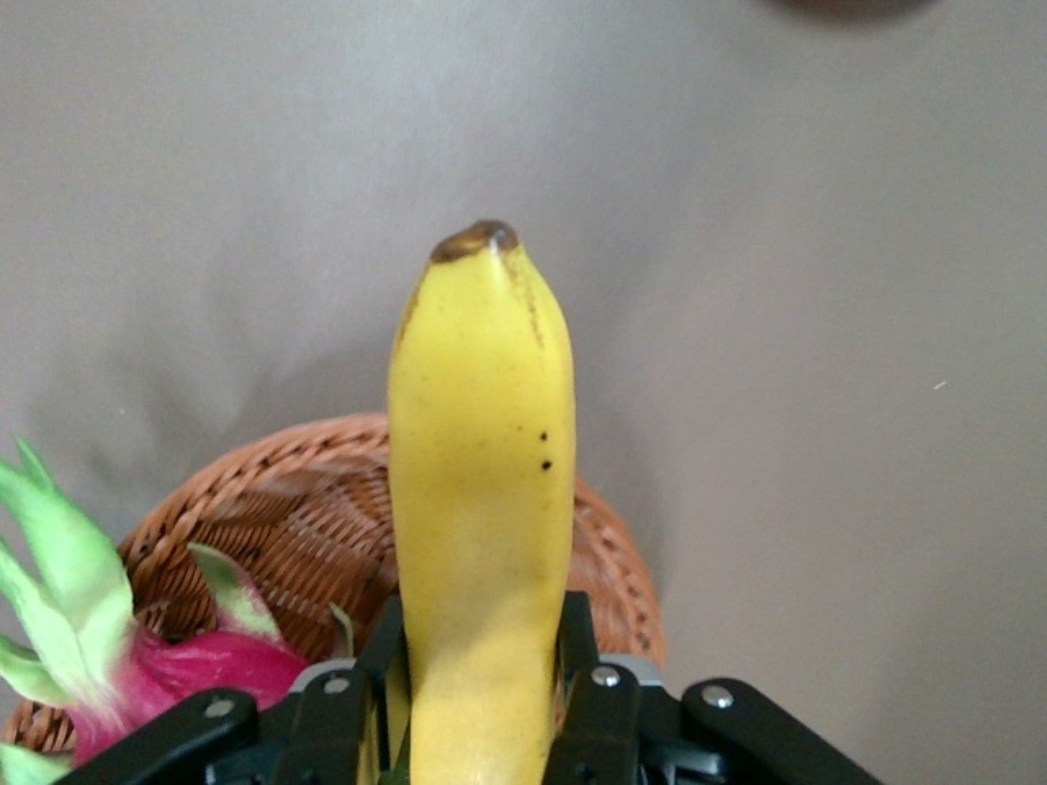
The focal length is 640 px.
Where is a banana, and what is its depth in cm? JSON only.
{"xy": [481, 368], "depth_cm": 10.6}
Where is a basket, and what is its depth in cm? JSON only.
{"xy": [292, 502], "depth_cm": 28.9}
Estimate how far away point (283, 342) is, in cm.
29.6
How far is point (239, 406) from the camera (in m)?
0.296
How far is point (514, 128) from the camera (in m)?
0.302
